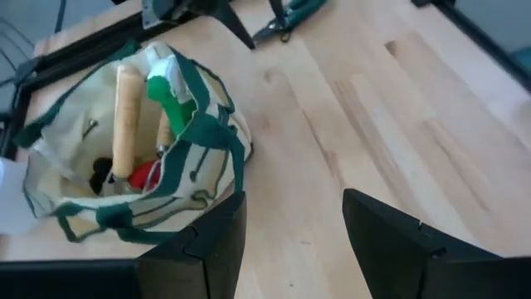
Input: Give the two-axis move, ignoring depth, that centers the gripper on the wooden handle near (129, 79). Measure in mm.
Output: 150 to the left and 32 up
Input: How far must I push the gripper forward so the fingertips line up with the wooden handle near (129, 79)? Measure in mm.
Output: 181
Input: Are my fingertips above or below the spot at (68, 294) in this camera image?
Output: above
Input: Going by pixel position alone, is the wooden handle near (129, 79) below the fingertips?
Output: no
